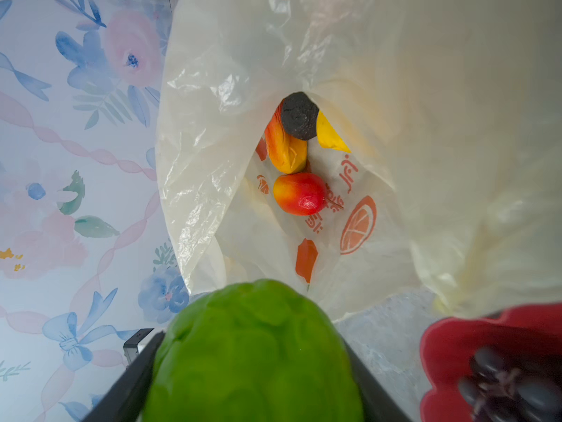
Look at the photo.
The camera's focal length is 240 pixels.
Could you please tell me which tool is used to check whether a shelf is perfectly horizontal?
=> A spirit level.
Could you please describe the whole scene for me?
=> A rounded green object sits between the dark fingers of a gripper, in front of an open, translucent white plastic bag. Inside the bag are several small fruit-like items in red, yellow and orange, along with a dark one. A red container of dark, round, grape-like items is at one corner, and the surface on the other side has a pastel floral pattern.
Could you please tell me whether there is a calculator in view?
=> No, there isn't.
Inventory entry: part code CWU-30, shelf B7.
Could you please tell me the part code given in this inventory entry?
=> The part code is CWU-30.
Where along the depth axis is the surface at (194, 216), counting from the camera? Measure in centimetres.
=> 18.5 centimeters
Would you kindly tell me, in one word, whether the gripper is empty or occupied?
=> Occupied
